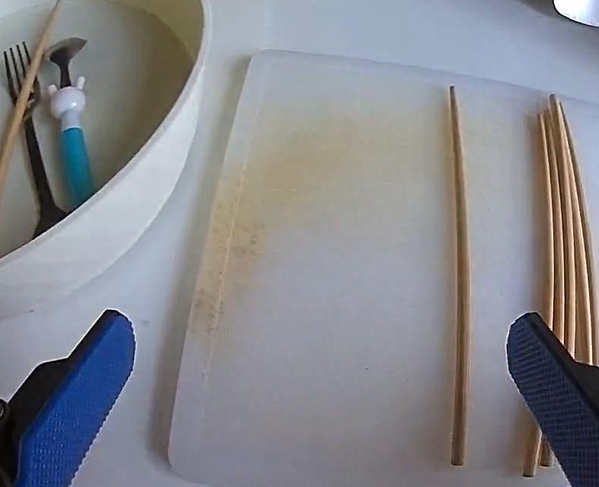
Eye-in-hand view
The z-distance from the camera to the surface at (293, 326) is 223 mm.
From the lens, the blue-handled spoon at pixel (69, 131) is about 232 mm away.
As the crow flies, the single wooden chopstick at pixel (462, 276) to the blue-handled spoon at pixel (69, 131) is 227 mm.
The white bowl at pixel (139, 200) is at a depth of 202 mm.
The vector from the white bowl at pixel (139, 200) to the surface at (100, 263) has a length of 41 mm.
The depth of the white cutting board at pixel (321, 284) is 233 mm.
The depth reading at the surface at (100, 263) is 214 mm.
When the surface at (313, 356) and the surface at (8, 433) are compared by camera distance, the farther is the surface at (313, 356).
